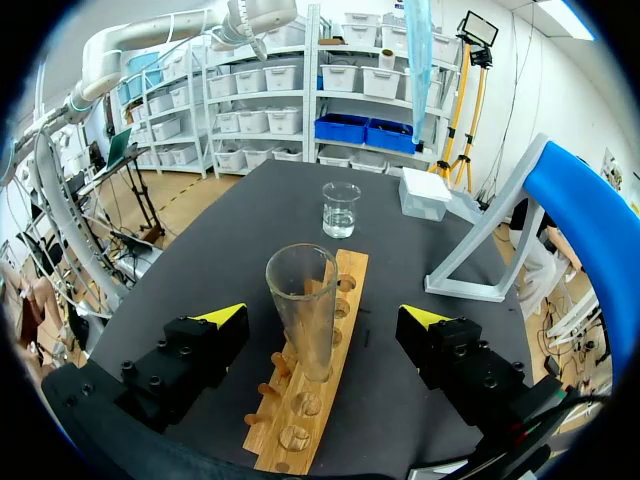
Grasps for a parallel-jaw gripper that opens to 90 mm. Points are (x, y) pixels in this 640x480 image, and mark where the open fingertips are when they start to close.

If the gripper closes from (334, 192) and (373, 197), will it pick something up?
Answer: No

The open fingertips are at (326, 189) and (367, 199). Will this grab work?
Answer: No

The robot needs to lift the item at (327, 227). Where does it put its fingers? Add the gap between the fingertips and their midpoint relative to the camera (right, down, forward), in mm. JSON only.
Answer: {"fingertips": [[316, 203], [363, 208]], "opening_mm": 84, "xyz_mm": [28, -49, 367]}

